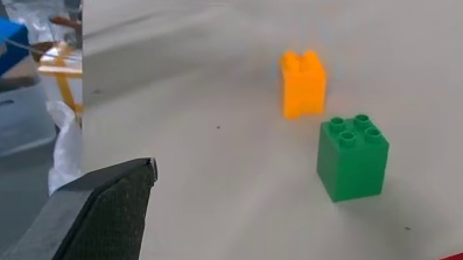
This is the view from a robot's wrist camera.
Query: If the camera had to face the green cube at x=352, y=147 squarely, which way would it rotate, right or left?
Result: right
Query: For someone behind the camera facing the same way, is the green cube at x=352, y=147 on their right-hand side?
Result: yes
